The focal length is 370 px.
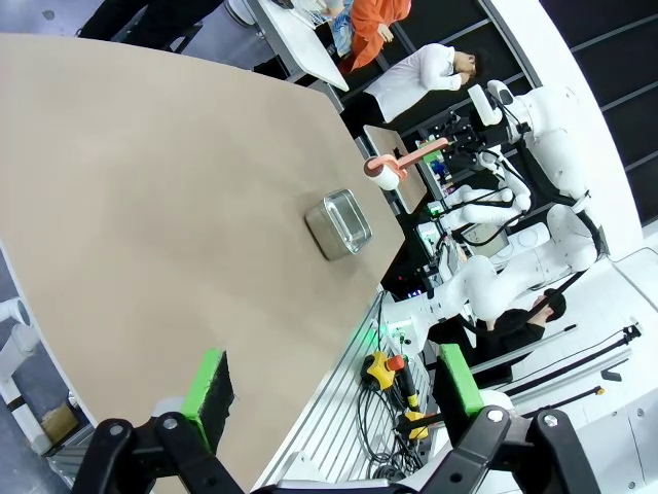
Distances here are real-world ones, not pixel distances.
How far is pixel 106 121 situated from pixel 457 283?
3.433 ft

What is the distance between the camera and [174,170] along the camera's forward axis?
455mm

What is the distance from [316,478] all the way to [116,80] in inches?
28.73

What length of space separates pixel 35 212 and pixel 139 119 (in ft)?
0.70

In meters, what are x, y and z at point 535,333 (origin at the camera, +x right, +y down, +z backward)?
(1.416, 0.553, -2.239)

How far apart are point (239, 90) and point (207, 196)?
0.33 meters

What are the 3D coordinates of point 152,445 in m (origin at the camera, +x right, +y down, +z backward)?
(-0.050, 0.056, -0.090)

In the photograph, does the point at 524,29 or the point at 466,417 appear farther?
the point at 524,29

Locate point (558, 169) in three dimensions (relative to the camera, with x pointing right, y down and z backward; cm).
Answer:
(45.6, -16.4, -62.6)

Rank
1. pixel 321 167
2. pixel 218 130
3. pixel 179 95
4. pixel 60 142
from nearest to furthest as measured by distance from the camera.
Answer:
pixel 60 142 → pixel 179 95 → pixel 218 130 → pixel 321 167

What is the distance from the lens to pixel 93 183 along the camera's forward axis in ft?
1.10

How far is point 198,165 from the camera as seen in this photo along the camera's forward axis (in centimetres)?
50.4

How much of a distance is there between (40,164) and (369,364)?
881 mm

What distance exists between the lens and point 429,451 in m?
1.06

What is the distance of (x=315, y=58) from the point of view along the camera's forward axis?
56.10 inches

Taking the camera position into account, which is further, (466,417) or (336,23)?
(336,23)

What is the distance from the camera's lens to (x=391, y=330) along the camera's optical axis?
117.2cm

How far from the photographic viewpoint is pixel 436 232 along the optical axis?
2256 mm

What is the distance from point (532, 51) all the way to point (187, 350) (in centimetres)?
485.8

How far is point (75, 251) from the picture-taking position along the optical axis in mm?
292

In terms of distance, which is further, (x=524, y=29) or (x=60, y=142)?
(x=524, y=29)

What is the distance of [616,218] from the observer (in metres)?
3.93

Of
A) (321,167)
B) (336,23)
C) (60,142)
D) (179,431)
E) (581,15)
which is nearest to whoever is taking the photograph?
(179,431)
